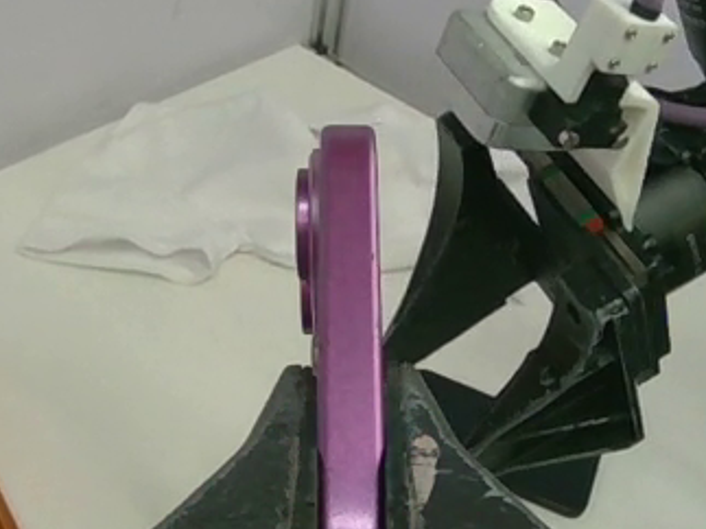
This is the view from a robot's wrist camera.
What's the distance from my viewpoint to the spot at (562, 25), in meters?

0.275 m

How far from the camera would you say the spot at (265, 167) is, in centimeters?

82.0 cm

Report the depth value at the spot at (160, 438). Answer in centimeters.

63.1 cm

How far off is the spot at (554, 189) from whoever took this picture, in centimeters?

30.3 cm

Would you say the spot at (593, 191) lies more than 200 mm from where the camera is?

Yes

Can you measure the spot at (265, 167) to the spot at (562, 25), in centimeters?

56.2 cm

